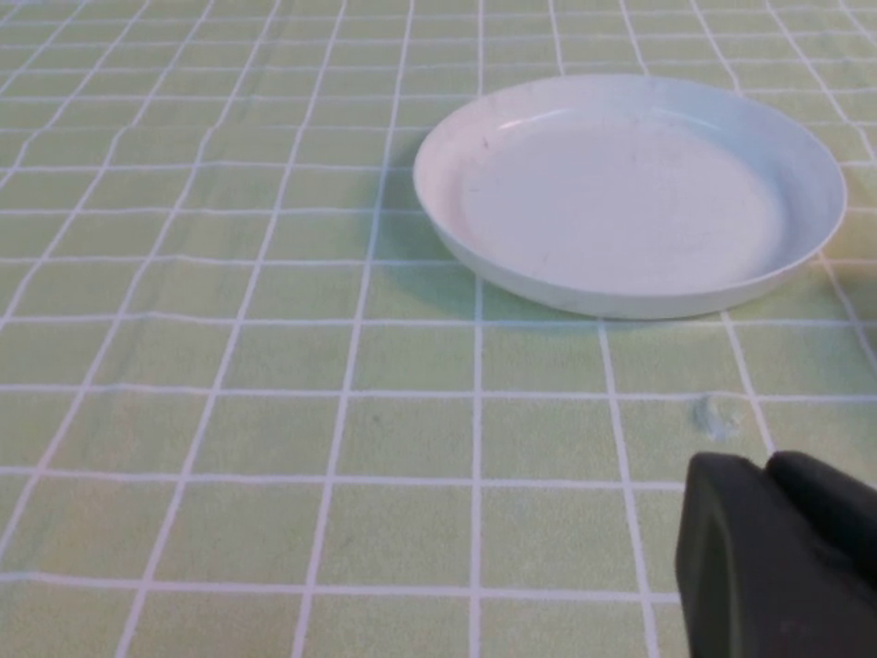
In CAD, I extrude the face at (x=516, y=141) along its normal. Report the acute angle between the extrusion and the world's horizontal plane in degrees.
around 88°
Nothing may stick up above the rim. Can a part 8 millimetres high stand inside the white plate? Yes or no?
yes
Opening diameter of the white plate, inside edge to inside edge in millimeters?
around 182 millimetres
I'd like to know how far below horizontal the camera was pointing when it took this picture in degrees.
around 41°
